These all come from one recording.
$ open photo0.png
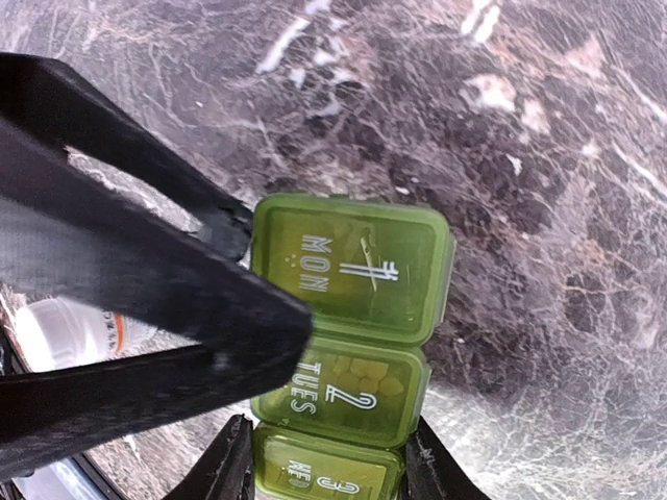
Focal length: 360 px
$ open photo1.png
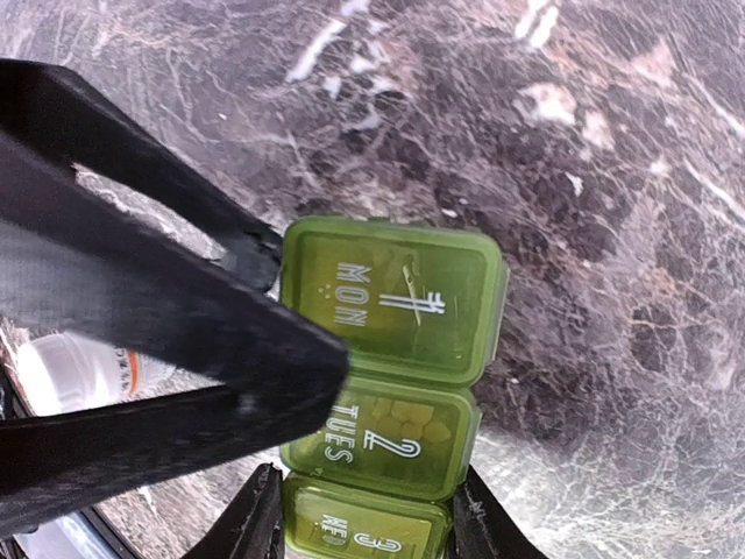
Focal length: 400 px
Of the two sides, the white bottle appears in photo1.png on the left.
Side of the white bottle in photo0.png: left.
